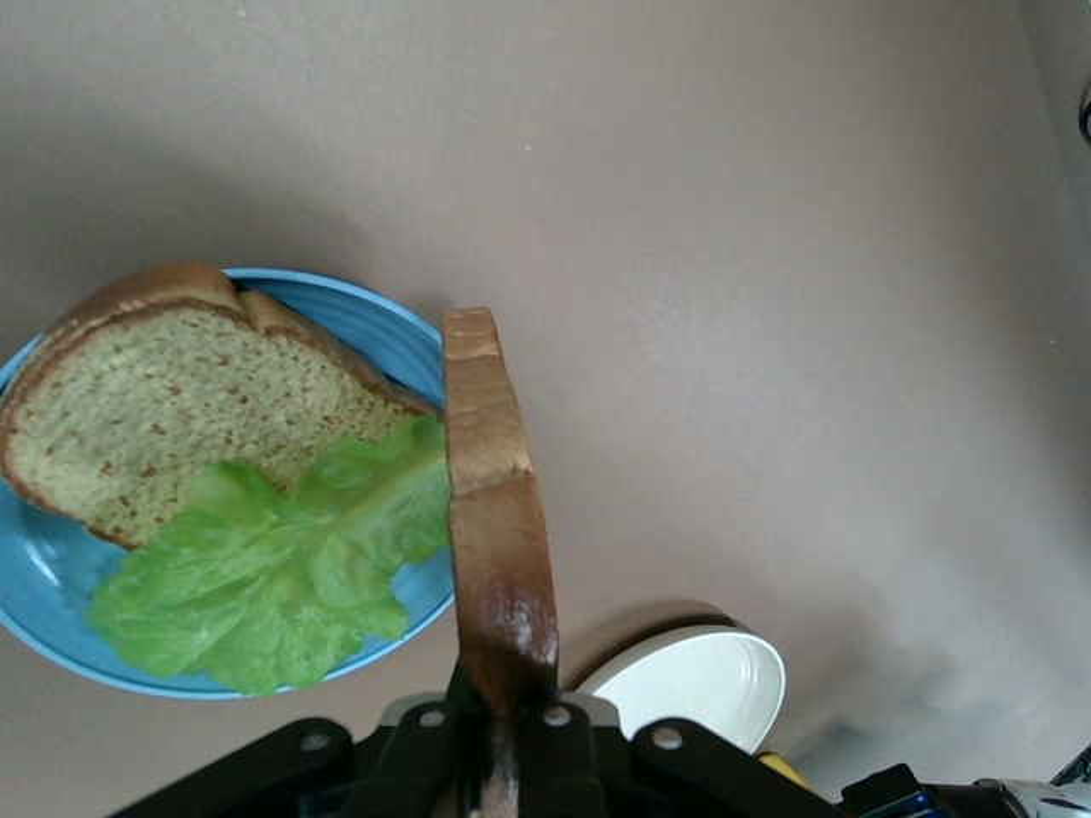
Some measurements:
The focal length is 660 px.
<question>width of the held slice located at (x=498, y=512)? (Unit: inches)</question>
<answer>0.7</answer>
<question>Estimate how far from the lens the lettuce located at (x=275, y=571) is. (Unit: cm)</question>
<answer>26.7</answer>
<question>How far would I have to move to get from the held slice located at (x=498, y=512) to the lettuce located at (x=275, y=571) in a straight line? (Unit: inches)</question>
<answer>7.2</answer>
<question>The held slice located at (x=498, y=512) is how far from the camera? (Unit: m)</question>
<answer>0.123</answer>
